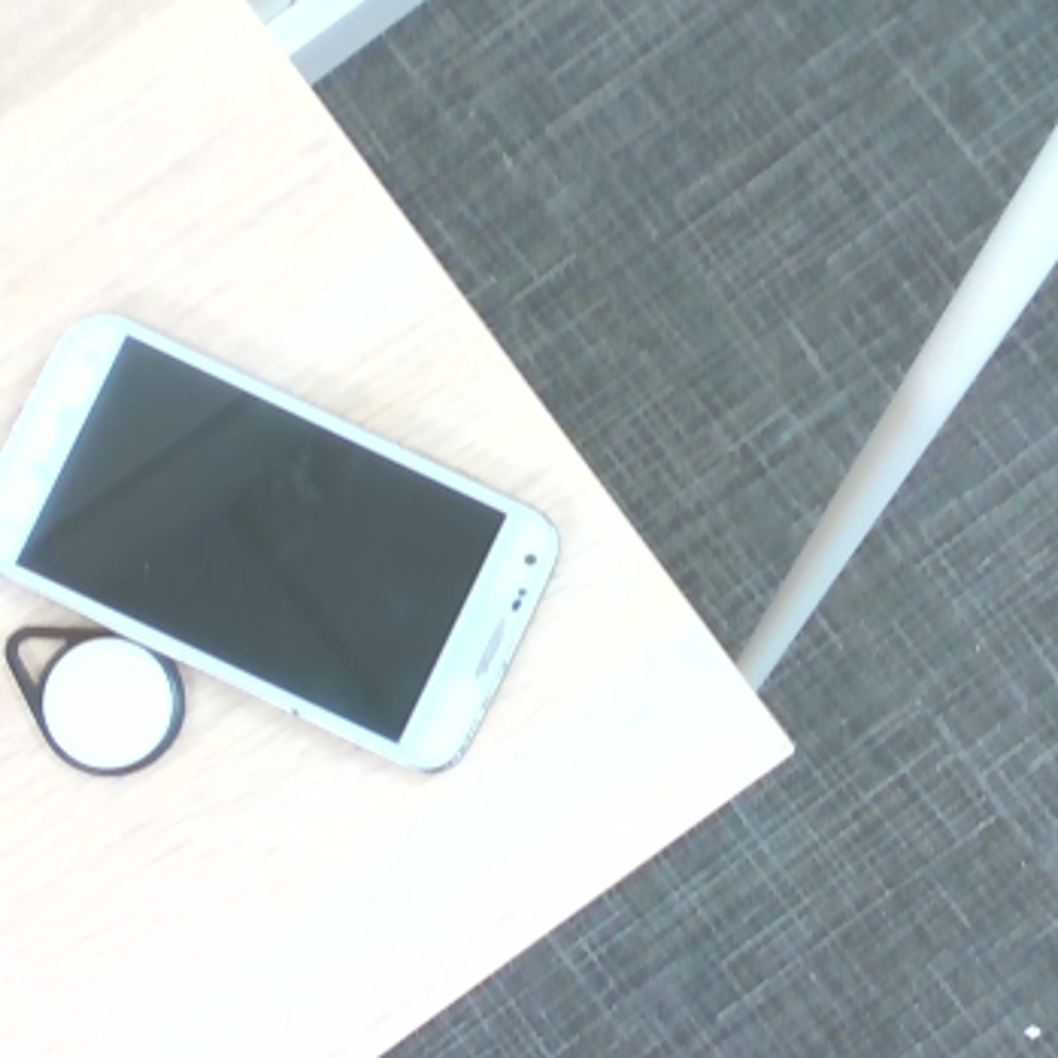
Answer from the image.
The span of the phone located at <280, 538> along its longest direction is 13.0 centimeters.
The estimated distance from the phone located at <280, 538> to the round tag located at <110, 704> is 5.7 centimeters.
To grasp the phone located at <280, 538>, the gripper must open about 6.6 centimeters.
